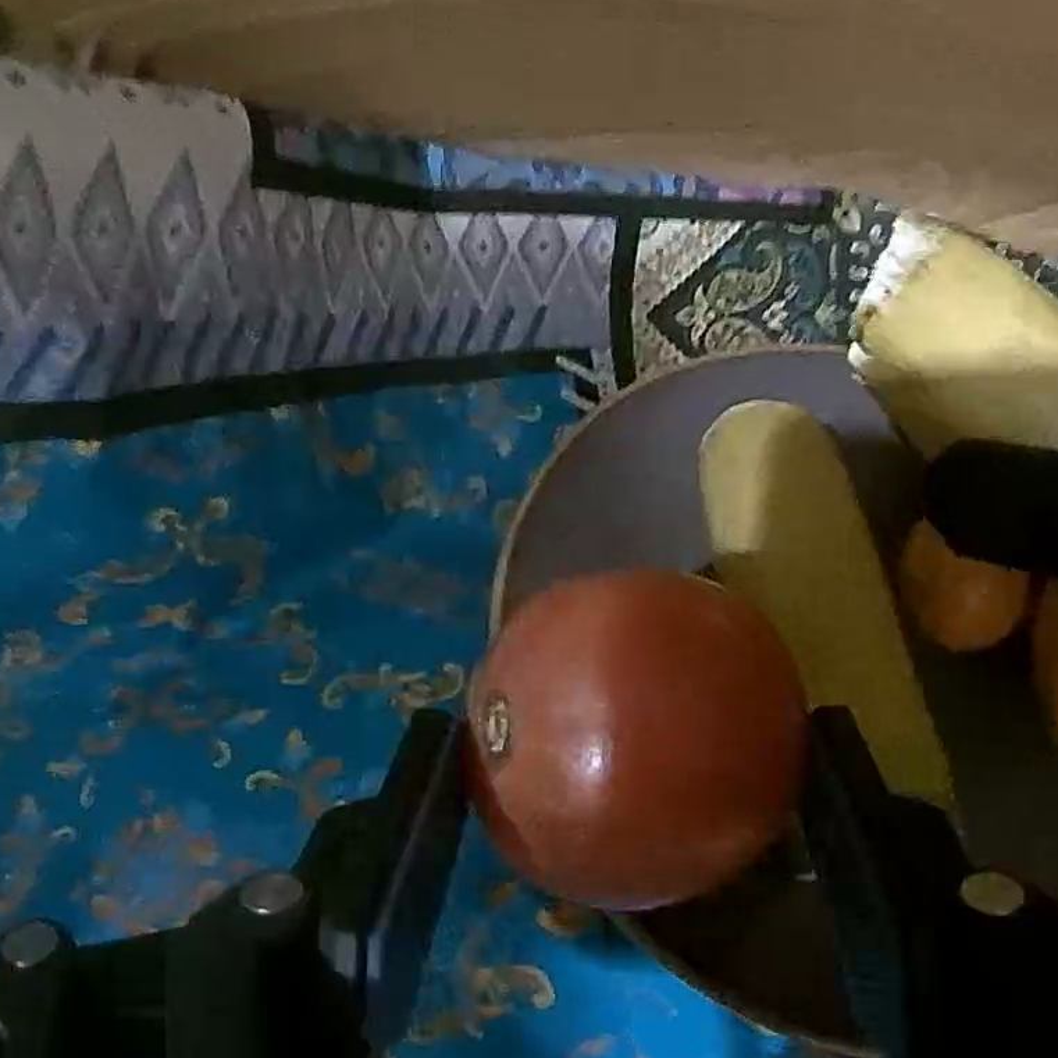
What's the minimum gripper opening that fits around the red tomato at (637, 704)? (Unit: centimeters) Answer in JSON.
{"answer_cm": 4.3}

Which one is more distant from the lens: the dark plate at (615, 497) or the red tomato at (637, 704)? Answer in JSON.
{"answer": "dark plate"}

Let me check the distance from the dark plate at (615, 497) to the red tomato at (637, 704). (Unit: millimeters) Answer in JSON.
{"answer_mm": 110}

